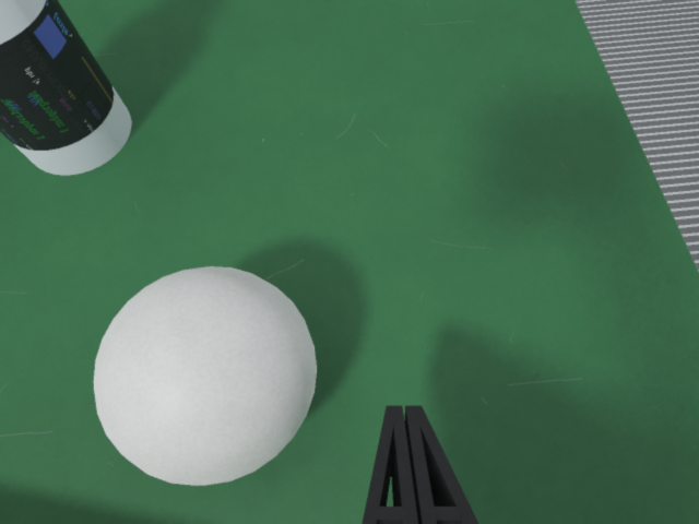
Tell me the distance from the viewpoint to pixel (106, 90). Maybe 173 mm.
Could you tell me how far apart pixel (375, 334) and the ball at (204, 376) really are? The distance is about 68 mm.
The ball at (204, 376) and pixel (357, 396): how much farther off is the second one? Pixel (357, 396) is farther by 48 mm.
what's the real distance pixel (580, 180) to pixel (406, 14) roughly 112 mm
